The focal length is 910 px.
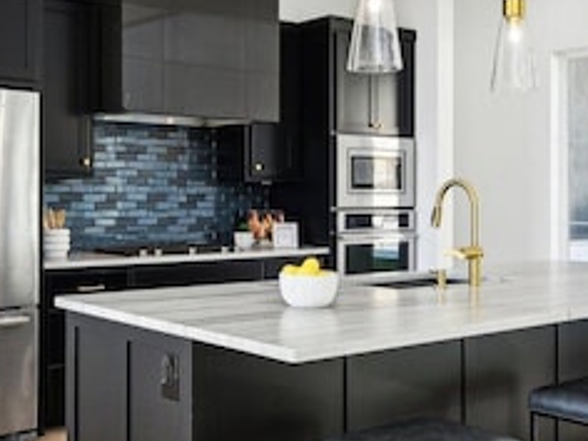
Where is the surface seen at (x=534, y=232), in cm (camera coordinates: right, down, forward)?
(182, 9, 698)

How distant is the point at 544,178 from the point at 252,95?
2683 millimetres

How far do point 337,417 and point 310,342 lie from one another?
29.6 inches

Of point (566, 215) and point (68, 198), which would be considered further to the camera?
point (566, 215)

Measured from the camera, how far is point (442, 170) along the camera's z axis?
19.9 feet

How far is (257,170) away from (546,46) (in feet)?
8.47

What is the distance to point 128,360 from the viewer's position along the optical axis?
8.60 feet

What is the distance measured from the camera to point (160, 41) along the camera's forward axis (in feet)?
16.0

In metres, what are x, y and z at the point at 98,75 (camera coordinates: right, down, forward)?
(-1.07, -0.79, 4.91)

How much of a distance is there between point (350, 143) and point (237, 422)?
359 cm

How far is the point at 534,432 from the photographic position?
10.5ft

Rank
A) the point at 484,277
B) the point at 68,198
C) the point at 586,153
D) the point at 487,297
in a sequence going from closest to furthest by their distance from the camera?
the point at 487,297 → the point at 484,277 → the point at 68,198 → the point at 586,153

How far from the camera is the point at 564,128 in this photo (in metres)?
6.95

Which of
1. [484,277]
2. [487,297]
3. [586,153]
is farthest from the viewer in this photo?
[586,153]

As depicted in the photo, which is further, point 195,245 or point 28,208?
point 195,245

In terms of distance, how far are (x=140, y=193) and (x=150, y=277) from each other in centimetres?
89

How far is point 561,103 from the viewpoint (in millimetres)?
6913

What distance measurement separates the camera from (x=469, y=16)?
7.41 metres

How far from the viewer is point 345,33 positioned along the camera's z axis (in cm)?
588

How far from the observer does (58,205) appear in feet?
17.0

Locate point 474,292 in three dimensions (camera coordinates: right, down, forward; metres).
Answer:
(0.62, 0.25, 3.15)

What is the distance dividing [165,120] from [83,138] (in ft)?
1.92
